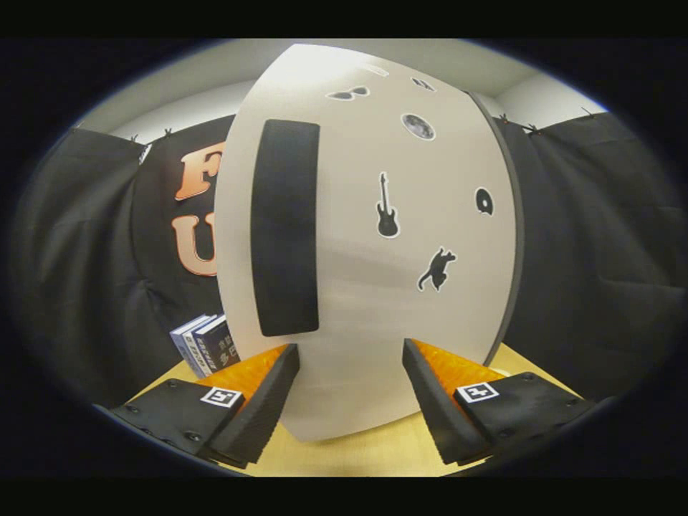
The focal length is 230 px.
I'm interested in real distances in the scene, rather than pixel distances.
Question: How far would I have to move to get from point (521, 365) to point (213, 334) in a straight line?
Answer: 91.5 cm

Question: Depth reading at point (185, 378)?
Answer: 54.9 cm

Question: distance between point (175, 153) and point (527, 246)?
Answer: 180.4 cm

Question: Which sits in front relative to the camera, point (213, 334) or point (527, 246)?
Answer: point (213, 334)

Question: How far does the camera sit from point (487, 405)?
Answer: 6.0 cm

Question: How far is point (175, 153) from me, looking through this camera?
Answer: 87.4 cm

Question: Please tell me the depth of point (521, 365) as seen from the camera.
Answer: 50.4 cm

